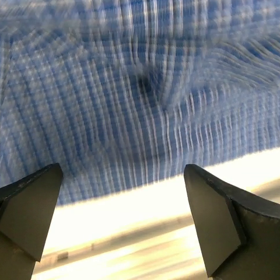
Compute the distance from the fingertips to the checked cloth located at (118, 99). Answer in inches. Roughly is fine. 2 inches
